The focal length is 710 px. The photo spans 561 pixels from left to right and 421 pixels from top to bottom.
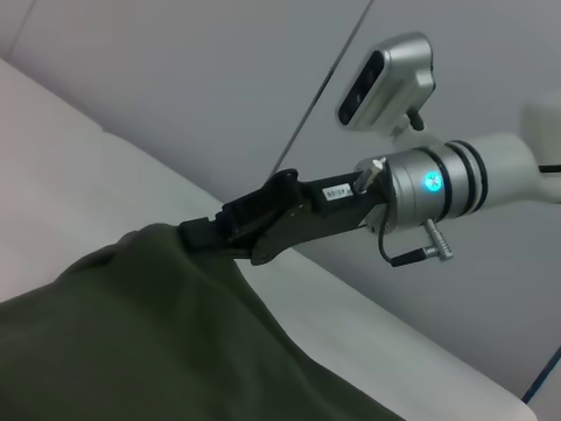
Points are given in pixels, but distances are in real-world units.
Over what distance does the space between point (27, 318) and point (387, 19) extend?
1.933ft

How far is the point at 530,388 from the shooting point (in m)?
0.84

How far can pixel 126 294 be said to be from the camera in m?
0.45

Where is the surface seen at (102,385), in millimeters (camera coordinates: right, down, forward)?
(-92, 90, 369)

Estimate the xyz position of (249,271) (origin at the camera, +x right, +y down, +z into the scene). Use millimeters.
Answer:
(-30, 59, 686)

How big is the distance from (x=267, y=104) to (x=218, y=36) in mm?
106

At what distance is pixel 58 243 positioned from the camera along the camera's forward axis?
20.19 inches

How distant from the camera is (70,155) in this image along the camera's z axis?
2.354ft

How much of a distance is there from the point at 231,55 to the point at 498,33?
0.32m

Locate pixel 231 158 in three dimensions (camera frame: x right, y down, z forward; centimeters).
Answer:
(-6.3, -6.7, 90.7)

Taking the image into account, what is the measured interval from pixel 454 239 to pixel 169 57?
0.42 metres

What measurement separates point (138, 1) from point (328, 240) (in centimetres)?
39.1

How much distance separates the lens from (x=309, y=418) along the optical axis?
441 millimetres

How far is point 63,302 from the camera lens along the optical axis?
42.0 cm

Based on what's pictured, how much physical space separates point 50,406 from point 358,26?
63.0cm

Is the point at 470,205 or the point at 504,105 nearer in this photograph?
the point at 470,205

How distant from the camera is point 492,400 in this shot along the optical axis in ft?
2.42

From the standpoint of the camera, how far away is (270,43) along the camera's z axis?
0.88 meters

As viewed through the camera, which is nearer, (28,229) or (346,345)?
(28,229)

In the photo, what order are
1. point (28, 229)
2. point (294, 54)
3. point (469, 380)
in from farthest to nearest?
point (294, 54) → point (469, 380) → point (28, 229)

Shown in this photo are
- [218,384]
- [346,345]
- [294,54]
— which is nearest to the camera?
[218,384]

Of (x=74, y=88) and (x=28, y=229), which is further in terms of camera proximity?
(x=74, y=88)

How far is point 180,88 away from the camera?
914 millimetres
